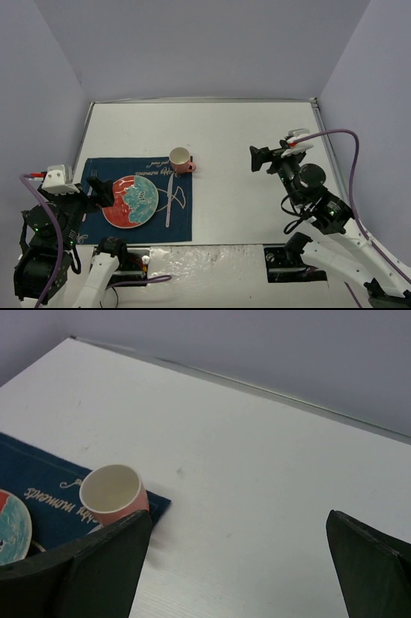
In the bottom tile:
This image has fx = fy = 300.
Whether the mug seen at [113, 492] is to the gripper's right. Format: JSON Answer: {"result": false}
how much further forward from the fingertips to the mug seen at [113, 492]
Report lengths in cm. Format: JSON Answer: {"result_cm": 18.2}
